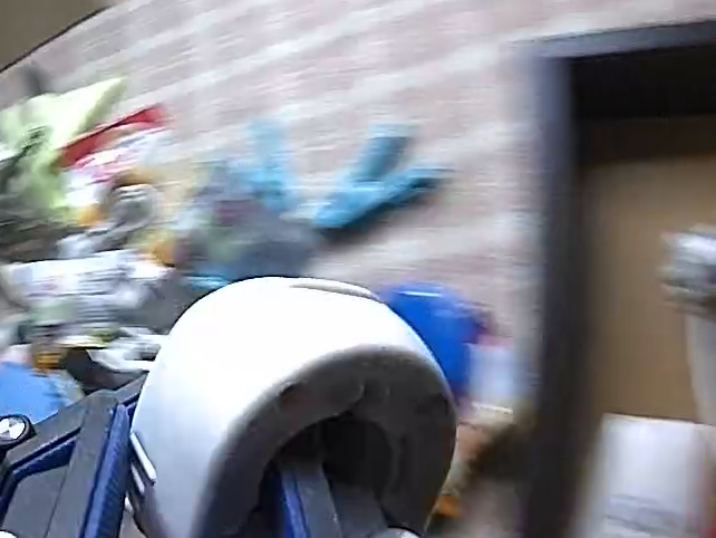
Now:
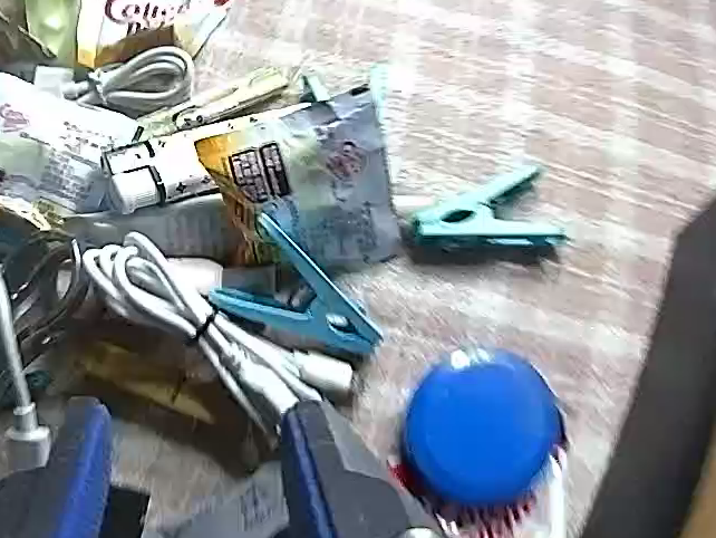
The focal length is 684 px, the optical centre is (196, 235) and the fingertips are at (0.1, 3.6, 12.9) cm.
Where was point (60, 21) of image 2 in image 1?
[62, 202]
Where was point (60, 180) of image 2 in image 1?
[91, 312]
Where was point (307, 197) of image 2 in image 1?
[219, 251]
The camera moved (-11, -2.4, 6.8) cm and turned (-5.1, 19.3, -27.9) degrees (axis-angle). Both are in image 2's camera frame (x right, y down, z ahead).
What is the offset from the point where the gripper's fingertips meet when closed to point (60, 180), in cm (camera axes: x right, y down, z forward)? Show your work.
In image 1: (91, 312)
Lens distortion: small
Corrected for the turn = (91, 312) rotated by (5.1, -19.3, 27.9) degrees = (-170, 133)
Shift in x = -170 - 60 = -230 px
Pixels from centre = -170 - 196 = -366 px
Depth = (focal length * move right - pixels from centre * move ahead) / shift = (684 * (-11) - (-366) * 6.8) / (-230) = (-7524 - (-2488.8)) / (-230) = -5035.2 / (-230) = 21.9 cm
Right of the camera = (x - centre x) * depth / focal length = (60 - 196) * 21.9 / 684 = -4.4 cm
Down from the camera = (y - centre y) * depth / focal length = (180 - 235) * 21.9 / 684 = -1.8 cm
From the fingertips = (right, down, depth) - fingertips = (-4.4, -1.8, 21.9) - (0.1, 3.6, 12.9) = (-4.5, -5.4, 9.0) cm
If I closed now, would that point be between the fingertips? no
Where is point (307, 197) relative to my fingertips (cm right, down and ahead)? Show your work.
In image 1: (219, 251)
Lens distortion: small
Corrected for the turn = (219, 251) rotated by (5.1, -19.3, 27.9) degrees = (-4, 143)
Shift in x = -4 - 307 = -311 px
Pixels from centre = -4 - 196 = -200 px
Depth = (focal length * move right - pixels from centre * move ahead) / shift = (684 * (-11) - (-200) * 6.8) / (-311) = (-7524 - (-1360)) / (-311) = -6164 / (-311) = 19.8 cm
Right of the camera = (x - centre x) * depth / focal length = (307 - 196) * 19.8 / 684 = 3.2 cm
Down from the camera = (y - centre y) * depth / focal length = (197 - 235) * 19.8 / 684 = -1.1 cm
From the fingertips = (right, down, depth) - fingertips = (3.2, -1.1, 19.8) - (0.1, 3.6, 12.9) = (3.1, -4.7, 6.9) cm
If I closed now, would that point be between the fingertips? no
